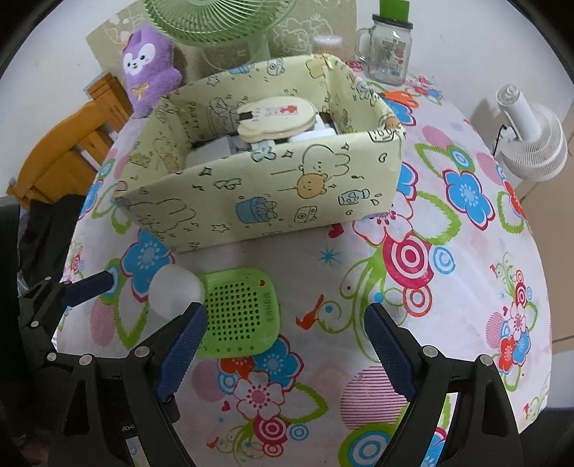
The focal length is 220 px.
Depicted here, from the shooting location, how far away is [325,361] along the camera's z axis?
151mm

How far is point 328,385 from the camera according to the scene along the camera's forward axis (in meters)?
0.142

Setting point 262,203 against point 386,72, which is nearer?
point 262,203

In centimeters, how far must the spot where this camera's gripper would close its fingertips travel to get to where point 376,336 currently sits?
5.6

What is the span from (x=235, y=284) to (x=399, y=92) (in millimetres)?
405

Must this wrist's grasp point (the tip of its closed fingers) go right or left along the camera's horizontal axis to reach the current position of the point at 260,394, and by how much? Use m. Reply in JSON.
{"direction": "left", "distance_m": 0.020}

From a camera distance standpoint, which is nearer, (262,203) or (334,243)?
(262,203)

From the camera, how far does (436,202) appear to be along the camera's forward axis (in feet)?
0.627

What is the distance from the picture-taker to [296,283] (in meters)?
0.178

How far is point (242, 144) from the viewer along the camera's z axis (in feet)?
0.658

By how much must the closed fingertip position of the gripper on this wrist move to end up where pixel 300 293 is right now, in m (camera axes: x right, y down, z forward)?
(0.011, 0.002, 0.045)

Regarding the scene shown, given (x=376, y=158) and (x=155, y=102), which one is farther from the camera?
(x=155, y=102)

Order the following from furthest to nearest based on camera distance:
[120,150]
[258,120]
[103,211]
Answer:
[120,150], [103,211], [258,120]

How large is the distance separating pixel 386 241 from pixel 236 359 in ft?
0.532

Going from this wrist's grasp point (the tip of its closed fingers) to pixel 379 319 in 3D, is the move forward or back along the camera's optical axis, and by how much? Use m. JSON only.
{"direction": "back", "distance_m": 0.034}

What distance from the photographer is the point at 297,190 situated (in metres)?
0.136

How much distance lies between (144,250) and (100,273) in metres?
0.068

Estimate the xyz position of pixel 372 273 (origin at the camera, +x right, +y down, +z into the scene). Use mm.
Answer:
(73, 23, 173)

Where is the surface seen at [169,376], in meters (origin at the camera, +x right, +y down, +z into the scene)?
(-0.045, 0.050, 0.066)

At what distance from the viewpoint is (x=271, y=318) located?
0.161m

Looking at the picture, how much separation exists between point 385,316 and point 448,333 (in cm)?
11.0

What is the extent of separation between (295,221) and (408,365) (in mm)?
132

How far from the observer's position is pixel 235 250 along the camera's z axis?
0.196 m

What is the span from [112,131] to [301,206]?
2.205 feet

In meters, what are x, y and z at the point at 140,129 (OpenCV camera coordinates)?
(-0.297, -0.237, 0.333)

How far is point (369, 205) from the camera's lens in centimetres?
16.2

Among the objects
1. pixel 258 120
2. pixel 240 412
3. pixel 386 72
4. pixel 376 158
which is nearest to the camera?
pixel 376 158
